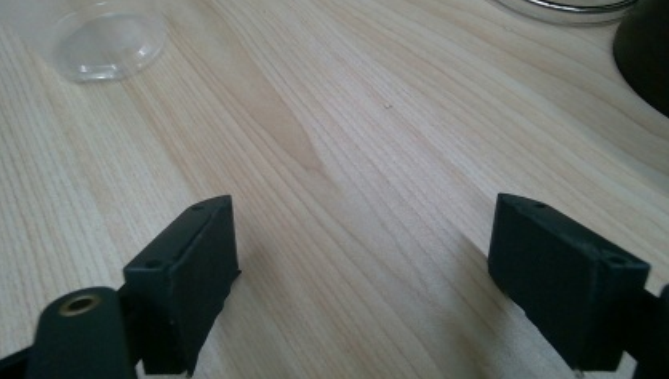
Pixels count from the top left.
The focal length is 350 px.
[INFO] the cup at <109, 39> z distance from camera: 14.7 centimetres
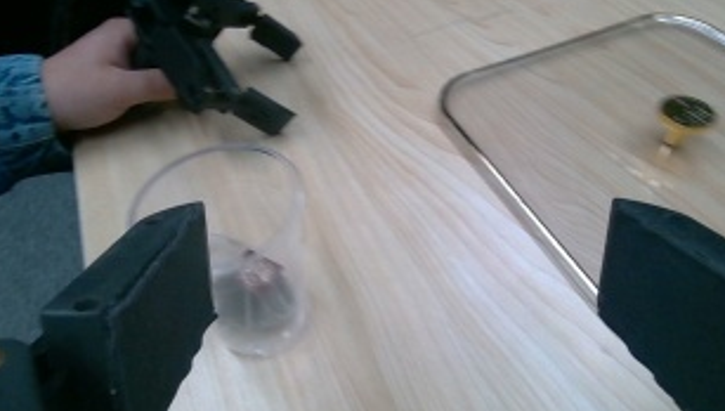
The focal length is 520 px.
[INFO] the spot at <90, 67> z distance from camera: 34.9 centimetres
